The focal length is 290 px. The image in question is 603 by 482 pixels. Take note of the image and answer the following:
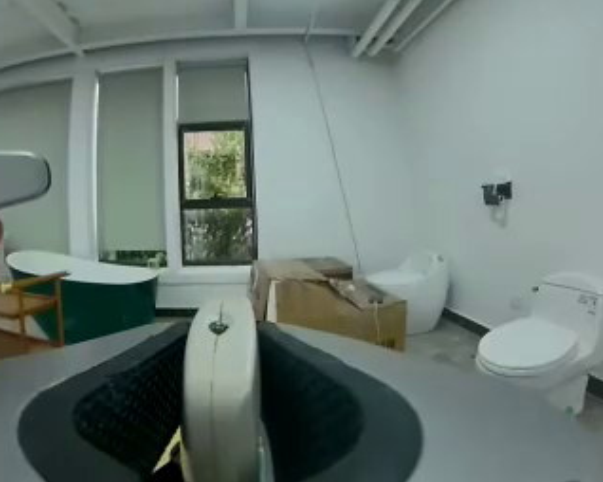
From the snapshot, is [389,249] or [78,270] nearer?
[78,270]

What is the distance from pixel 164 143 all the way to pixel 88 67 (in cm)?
141.7

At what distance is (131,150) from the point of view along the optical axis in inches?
109.21

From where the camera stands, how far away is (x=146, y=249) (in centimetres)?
298.3

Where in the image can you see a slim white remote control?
(222, 452)

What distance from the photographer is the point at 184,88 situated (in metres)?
2.821

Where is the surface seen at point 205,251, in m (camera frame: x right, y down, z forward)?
(-1.091, 0.145, 3.220)

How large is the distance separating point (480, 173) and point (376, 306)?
4.714ft

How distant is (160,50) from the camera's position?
8.348 ft

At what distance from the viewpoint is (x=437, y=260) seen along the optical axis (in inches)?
101.11

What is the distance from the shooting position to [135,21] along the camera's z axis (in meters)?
2.147

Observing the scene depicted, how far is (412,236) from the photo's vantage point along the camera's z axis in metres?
3.467

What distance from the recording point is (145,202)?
9.532ft

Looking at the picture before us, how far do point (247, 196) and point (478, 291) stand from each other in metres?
2.474

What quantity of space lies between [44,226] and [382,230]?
13.175 feet

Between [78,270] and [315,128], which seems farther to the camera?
[315,128]

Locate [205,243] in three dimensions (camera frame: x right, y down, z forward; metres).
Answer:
(-1.090, 0.056, 3.207)

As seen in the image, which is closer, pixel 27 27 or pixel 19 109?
pixel 27 27
